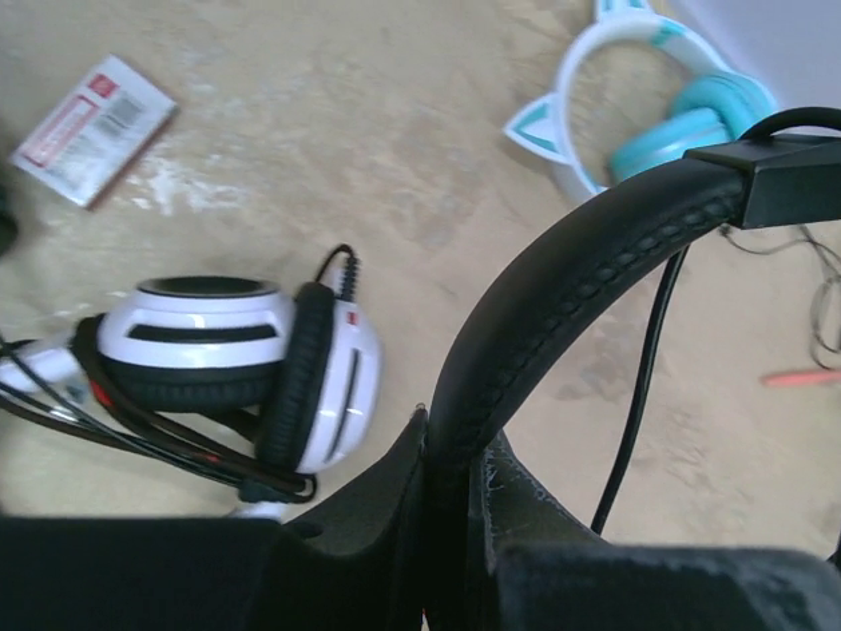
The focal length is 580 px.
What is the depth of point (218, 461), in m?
0.277
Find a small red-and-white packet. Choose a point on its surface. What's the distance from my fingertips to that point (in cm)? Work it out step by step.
Where the fingertips would meet: pixel (462, 423), depth ≈ 14.8 cm
Small red-and-white packet: pixel (91, 111), depth ≈ 29.6 cm
Forward = object depth − fingertip depth = 29.6 − 14.8 = 14.8 cm
Right of the fingertips ≈ -20.1 cm
Down from the fingertips ≈ -13.7 cm
Straight-line distance = √(forward² + right² + down²) = √(14.8² + (-20.1)² + (-13.7)²) = 28.5 cm
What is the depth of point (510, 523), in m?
0.081
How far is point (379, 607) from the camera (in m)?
0.076
